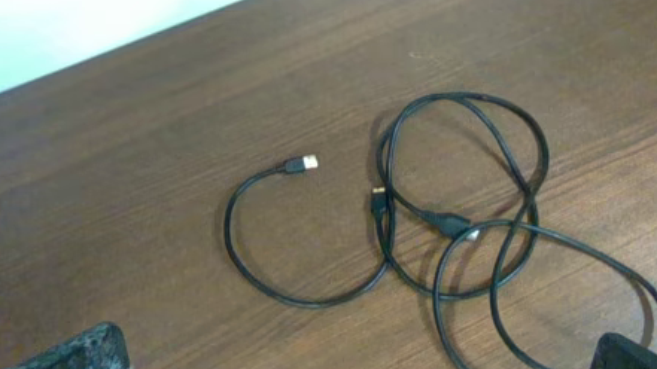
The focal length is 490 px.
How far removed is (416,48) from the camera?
55.6 cm

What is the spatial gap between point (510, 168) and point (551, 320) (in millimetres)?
149

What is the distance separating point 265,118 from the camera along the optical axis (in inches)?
21.01

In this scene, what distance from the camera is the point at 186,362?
0.41 metres

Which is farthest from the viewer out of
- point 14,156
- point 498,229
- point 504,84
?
point 14,156

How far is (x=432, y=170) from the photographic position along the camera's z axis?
47.3 cm

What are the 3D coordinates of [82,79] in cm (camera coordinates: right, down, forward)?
(-29.1, -12.5, 59.8)

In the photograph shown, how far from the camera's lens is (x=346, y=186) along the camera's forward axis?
1.568 feet

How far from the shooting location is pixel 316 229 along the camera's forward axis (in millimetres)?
459

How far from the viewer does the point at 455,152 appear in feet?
1.58

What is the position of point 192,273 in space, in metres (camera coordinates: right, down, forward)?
(-0.123, 0.081, 0.455)

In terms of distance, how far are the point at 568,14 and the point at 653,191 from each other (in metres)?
0.24

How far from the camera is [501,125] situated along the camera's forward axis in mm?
488

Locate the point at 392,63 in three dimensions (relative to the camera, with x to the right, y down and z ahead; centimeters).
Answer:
(7.4, -13.9, 54.9)

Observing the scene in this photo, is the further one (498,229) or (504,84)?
(504,84)

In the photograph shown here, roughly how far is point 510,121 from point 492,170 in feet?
0.21

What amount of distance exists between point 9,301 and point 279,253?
0.825ft

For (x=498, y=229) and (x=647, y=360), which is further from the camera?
(x=498, y=229)

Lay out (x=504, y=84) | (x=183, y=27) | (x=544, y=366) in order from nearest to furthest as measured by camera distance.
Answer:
(x=544, y=366)
(x=504, y=84)
(x=183, y=27)

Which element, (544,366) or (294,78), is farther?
(294,78)

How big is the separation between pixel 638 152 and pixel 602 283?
0.483ft

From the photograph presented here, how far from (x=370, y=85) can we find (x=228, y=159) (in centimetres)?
17.3

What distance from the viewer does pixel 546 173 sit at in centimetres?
45.4
